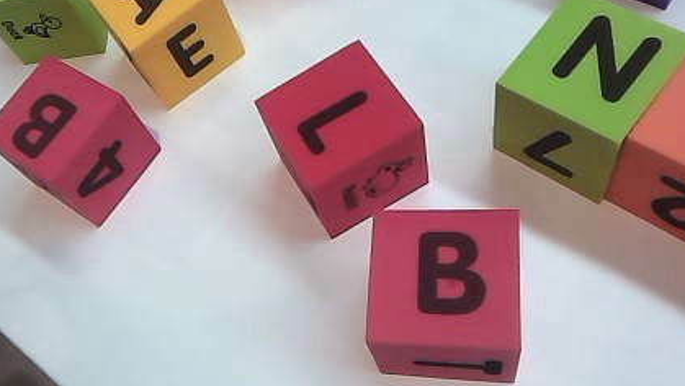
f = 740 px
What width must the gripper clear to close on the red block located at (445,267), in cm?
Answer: 5.0cm.
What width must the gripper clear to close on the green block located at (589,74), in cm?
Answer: 4.8cm.
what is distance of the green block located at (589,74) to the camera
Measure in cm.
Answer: 27.4cm.
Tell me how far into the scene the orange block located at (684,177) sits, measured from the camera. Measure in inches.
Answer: 10.1in.
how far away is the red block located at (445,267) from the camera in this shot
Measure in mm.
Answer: 260mm.
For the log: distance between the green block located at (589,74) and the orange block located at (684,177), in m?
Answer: 0.049m.
